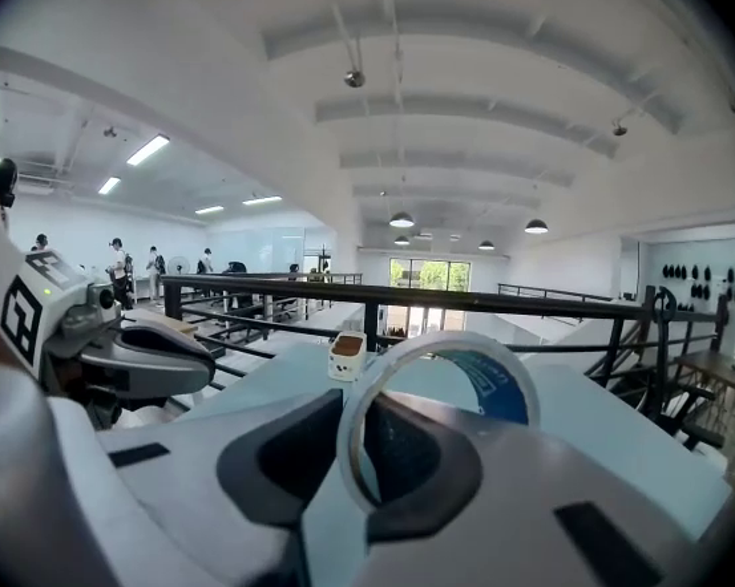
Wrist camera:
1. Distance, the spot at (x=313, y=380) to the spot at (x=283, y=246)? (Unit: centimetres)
456.4 cm
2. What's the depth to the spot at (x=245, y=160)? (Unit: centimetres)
163.0 cm
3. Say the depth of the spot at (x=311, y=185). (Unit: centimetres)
299.0 cm
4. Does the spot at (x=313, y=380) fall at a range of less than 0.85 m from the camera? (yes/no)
yes
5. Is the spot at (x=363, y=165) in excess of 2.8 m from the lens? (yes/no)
yes
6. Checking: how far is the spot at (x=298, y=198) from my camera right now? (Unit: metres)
2.736 m
